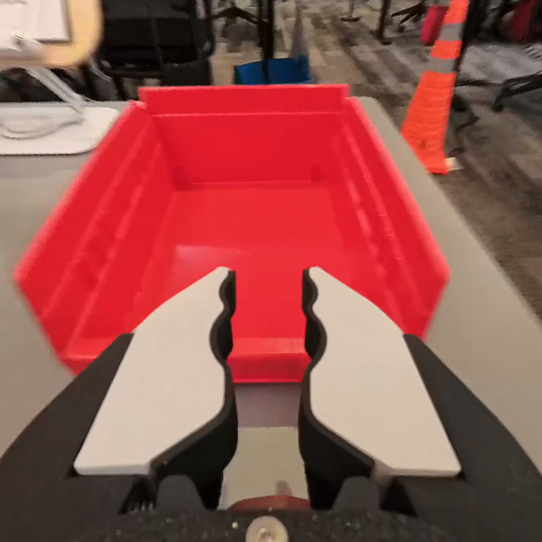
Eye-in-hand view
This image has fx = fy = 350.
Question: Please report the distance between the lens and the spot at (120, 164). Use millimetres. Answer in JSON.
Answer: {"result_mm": 300}

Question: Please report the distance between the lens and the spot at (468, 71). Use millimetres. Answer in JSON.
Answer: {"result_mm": 3082}

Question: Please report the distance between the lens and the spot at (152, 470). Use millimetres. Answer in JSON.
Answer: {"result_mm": 59}

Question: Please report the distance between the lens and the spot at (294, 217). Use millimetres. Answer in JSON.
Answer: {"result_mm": 380}

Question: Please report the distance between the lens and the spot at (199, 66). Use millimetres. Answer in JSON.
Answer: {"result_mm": 1583}

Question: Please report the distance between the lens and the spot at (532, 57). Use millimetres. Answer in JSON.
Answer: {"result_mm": 3322}

